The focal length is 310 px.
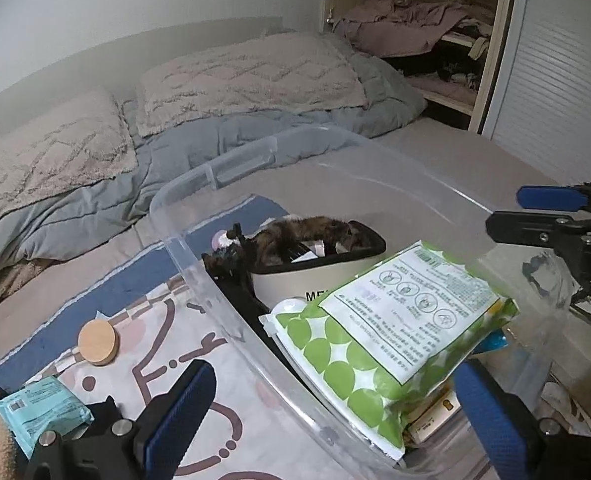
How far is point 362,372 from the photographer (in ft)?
0.554

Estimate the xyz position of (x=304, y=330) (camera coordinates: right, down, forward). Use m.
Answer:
(0.006, 0.065, 0.211)

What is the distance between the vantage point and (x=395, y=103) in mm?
908

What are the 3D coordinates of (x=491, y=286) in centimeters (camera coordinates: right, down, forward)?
(16.0, 3.4, 21.0)

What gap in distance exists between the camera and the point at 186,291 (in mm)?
428

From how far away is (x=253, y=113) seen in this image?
2.480 feet

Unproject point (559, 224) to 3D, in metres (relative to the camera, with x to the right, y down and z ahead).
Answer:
(0.132, -0.013, 0.112)

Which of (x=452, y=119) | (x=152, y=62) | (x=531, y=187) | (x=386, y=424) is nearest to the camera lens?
(x=386, y=424)

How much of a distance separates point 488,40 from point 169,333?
3.872 feet

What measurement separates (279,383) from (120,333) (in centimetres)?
33.3

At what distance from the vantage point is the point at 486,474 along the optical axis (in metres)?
0.216

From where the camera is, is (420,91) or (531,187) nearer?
(531,187)

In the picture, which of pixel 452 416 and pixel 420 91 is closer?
pixel 452 416

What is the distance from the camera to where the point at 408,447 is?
204 millimetres

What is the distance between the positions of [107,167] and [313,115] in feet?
1.841

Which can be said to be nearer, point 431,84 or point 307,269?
point 307,269

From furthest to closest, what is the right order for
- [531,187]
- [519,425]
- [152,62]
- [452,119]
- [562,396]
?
1. [452,119]
2. [152,62]
3. [562,396]
4. [531,187]
5. [519,425]

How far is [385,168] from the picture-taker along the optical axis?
1.133ft

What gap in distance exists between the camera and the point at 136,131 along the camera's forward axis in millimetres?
630

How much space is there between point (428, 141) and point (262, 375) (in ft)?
2.977

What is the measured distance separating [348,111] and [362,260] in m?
0.690

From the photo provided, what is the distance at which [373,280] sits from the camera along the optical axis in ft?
0.750

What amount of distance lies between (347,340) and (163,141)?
0.636 meters
